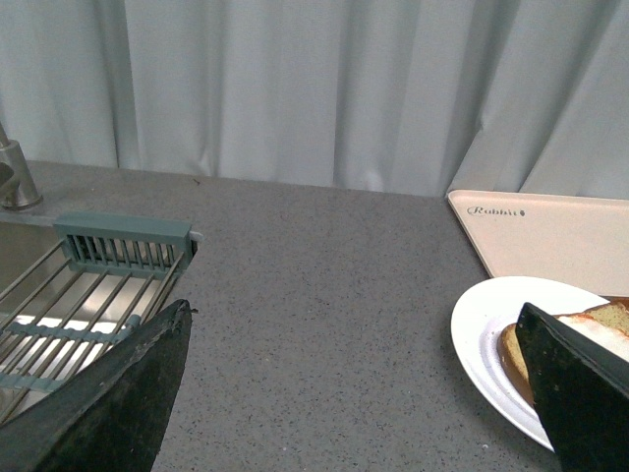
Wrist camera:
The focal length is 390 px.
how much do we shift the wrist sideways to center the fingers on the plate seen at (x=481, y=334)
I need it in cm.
right: 16.3 centimetres

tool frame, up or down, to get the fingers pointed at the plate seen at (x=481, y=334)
down

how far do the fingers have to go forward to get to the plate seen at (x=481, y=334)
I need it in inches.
8.7 inches

